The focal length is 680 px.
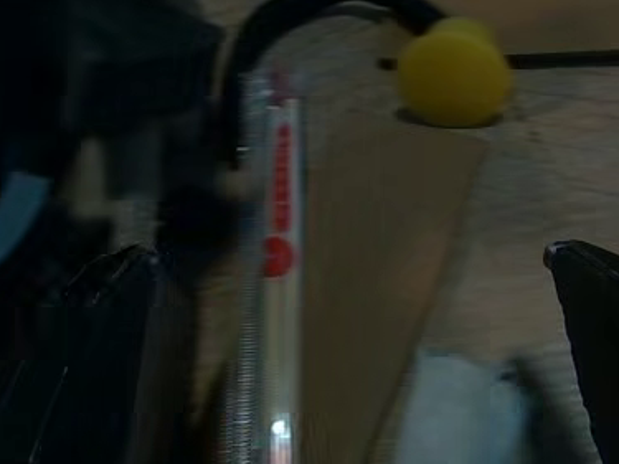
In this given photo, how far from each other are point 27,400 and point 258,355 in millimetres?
97

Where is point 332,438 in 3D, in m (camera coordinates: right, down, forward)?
(0.005, 0.046, 0.157)

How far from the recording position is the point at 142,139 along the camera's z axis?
6.00 inches

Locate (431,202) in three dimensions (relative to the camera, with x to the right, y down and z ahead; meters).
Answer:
(0.032, -0.008, 0.179)

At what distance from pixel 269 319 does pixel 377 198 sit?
44mm

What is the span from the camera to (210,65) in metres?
0.143

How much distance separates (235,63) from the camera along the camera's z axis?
21.2cm

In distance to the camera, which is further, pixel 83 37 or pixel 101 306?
pixel 83 37

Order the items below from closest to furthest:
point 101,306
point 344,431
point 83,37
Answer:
point 101,306 → point 83,37 → point 344,431

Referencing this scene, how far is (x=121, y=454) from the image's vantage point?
85mm

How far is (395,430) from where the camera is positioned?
15.6 cm

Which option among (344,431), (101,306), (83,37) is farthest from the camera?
(344,431)

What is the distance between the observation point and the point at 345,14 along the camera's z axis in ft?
0.710

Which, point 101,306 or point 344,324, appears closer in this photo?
point 101,306

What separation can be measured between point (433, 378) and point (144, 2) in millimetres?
104

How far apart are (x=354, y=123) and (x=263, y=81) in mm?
32

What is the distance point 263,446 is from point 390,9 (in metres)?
0.133

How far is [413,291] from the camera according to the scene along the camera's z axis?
17.0cm

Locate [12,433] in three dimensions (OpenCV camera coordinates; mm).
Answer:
(-29, 20, 67)

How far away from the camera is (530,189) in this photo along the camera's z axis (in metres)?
0.177

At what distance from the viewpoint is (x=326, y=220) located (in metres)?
0.183

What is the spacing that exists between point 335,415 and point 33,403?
0.098 m

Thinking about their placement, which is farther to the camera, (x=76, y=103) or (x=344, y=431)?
(x=344, y=431)
